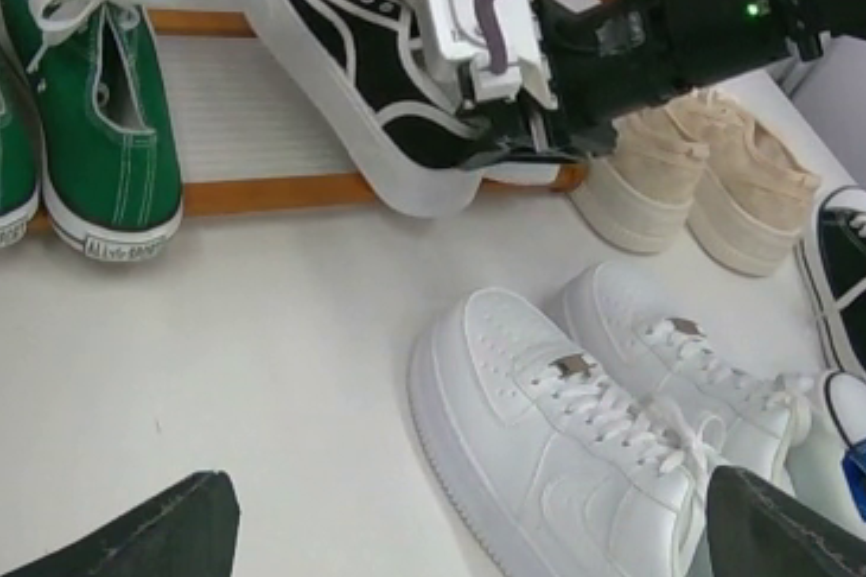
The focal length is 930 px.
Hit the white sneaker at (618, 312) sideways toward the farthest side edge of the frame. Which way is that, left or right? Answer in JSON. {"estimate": "left"}
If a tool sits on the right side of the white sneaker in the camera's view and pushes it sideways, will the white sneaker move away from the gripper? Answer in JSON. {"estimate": "no"}
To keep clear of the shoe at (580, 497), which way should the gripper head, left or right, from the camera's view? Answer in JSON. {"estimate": "left"}
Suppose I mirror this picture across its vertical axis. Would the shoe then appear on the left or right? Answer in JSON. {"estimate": "left"}
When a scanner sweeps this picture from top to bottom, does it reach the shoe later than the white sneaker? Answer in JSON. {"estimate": "yes"}
